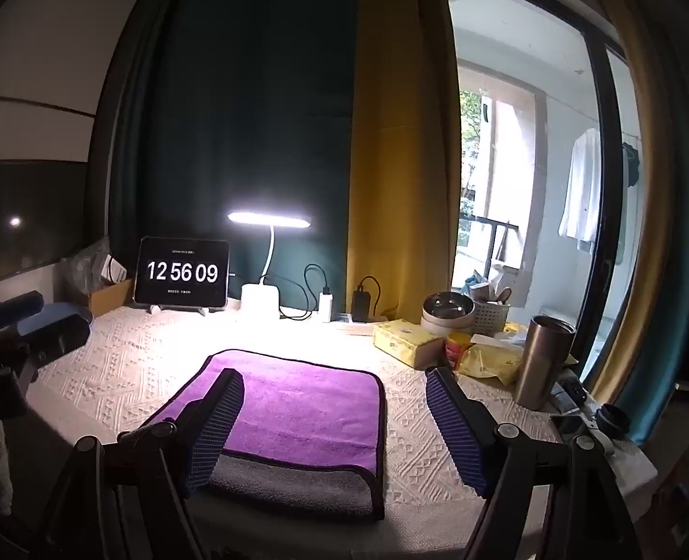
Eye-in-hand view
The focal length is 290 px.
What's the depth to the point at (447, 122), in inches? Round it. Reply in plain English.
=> The point at (447, 122) lies at roughly 23 inches from the camera.
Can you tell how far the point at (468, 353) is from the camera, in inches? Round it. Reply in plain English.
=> Seen from the camera, the point at (468, 353) lies at a depth of 20 inches.
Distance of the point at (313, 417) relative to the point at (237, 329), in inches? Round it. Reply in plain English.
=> A string stretched from the point at (237, 329) to the point at (313, 417) would measure 13 inches.
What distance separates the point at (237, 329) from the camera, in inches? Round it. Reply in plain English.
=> The point at (237, 329) appears at a camera distance of 24 inches.
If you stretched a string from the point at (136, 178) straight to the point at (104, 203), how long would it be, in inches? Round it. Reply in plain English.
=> From the point at (136, 178) to the point at (104, 203) it is 5 inches.
